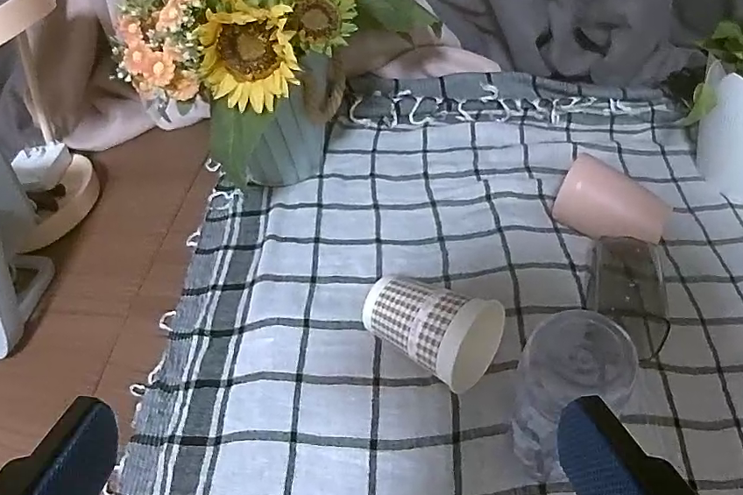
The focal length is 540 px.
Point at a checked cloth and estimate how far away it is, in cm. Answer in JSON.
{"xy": [343, 486], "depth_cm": 35.2}
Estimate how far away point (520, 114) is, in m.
0.67
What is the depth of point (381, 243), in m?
0.53
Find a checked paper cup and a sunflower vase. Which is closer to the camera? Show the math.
Checked paper cup: at (430, 332), depth: about 37.4 cm
Sunflower vase: at (280, 143), depth: about 56.9 cm
Depths: 37.4 < 56.9
Closer to the camera: checked paper cup
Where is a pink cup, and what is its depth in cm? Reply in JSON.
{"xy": [605, 201], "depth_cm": 45.2}
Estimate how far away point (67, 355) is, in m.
0.47
